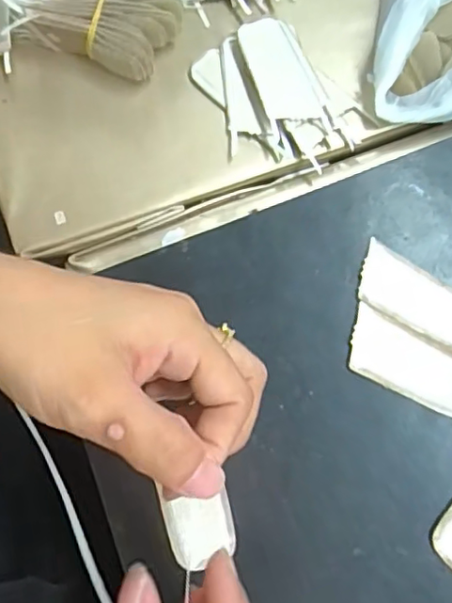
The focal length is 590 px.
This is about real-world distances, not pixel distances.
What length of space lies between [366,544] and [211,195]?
0.652 feet

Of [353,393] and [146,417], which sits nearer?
[146,417]

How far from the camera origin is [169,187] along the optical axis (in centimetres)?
34.4

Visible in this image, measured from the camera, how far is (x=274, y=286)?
0.314 m

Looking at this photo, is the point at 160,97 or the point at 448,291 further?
the point at 160,97

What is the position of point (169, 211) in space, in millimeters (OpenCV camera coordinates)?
(-33, -53, 345)

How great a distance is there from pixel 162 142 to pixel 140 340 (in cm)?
17.2

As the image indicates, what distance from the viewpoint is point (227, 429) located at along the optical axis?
0.746ft

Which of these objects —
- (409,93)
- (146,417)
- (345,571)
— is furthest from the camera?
(409,93)

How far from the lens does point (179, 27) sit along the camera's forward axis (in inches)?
14.02

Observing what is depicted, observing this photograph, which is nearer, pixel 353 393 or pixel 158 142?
pixel 353 393

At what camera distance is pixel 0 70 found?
0.360 meters

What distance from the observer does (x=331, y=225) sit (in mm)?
317

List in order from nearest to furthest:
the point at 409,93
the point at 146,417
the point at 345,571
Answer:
the point at 146,417 < the point at 345,571 < the point at 409,93

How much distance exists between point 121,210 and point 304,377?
14.0 centimetres

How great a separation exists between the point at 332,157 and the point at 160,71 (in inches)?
4.68

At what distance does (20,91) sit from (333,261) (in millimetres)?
218

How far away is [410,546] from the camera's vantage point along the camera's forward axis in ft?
0.947

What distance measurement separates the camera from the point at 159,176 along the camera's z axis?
34.5 centimetres

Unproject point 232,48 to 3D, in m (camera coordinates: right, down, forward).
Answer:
(0.004, -0.154, 0.349)

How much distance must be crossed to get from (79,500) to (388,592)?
0.162 meters

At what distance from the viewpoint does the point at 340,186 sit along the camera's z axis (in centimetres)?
32.0

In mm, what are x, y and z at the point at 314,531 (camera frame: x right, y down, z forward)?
(42, 107, 293)
